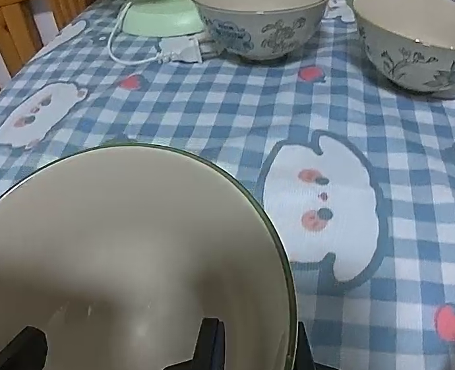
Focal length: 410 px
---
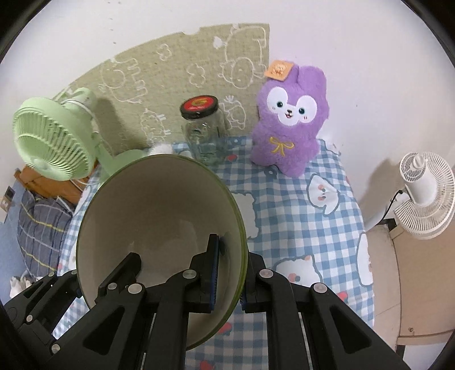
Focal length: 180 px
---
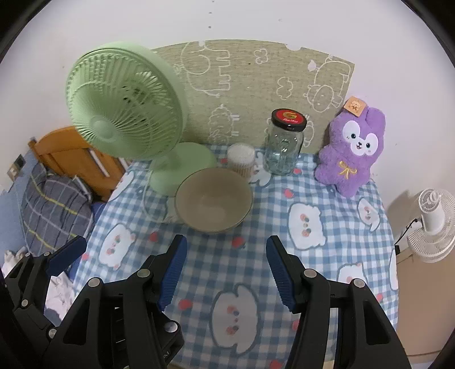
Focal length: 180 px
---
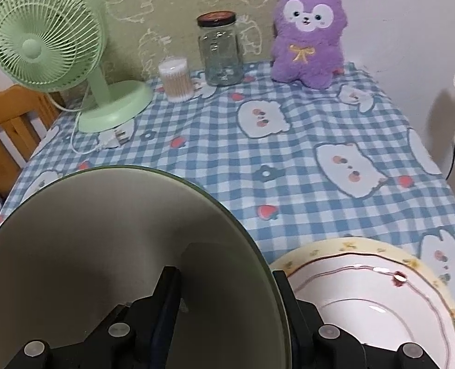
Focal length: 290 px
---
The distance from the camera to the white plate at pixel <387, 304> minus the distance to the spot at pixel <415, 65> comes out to -36.6 centimetres.
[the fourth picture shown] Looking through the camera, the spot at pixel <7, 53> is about 31.9 centimetres away.
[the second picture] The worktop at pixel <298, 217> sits 29.0 centimetres from the camera.
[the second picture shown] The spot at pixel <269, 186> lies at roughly 33.5 centimetres from the camera.
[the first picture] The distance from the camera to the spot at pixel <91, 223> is 15.7 centimetres.
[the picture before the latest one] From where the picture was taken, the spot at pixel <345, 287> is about 6.4 centimetres away.
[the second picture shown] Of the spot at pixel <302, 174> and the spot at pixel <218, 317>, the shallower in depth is the spot at pixel <218, 317>.
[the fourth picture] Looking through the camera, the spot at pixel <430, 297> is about 17.8 centimetres away.
